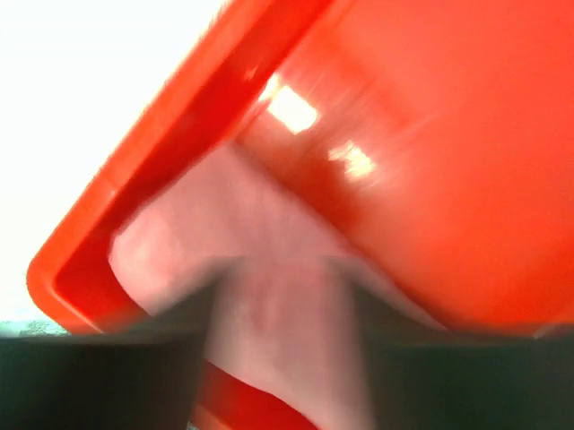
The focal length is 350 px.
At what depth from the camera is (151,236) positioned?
180 millimetres

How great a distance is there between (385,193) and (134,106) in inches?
6.64

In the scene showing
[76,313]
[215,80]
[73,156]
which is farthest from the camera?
[73,156]

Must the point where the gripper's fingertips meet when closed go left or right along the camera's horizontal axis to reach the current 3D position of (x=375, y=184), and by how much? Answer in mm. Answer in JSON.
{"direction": "right", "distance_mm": 56}

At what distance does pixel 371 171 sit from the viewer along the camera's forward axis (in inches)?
8.61

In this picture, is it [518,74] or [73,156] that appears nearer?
[518,74]

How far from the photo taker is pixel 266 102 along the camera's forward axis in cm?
21.3

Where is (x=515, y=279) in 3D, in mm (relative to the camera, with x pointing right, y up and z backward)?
(148, -39, -227)

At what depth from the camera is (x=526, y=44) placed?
198 millimetres

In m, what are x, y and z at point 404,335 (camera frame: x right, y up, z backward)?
(0.023, -0.023, -0.069)

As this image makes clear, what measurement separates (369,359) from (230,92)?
0.150 m

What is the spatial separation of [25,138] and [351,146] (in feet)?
0.702

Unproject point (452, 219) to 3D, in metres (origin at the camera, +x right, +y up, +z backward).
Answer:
(0.104, -0.001, -0.222)

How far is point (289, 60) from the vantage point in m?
0.207

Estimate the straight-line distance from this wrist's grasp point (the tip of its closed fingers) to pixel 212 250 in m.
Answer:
0.050

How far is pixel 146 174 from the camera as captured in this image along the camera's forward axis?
0.162 metres

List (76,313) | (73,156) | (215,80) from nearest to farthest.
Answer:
(215,80) → (76,313) → (73,156)

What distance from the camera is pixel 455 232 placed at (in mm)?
224

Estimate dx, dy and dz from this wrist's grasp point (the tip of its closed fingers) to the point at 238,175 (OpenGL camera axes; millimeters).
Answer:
(-25, 43, -40)

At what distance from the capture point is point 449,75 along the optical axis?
204 millimetres

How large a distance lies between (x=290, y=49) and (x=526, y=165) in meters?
0.158

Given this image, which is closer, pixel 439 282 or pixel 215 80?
pixel 215 80

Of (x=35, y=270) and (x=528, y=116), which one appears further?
(x=528, y=116)

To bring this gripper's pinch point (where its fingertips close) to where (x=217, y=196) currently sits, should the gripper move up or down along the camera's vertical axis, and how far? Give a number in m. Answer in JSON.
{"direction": "up", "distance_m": 0.031}

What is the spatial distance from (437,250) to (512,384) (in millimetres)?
211

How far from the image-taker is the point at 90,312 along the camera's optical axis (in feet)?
0.576

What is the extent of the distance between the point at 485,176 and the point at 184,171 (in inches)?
7.10
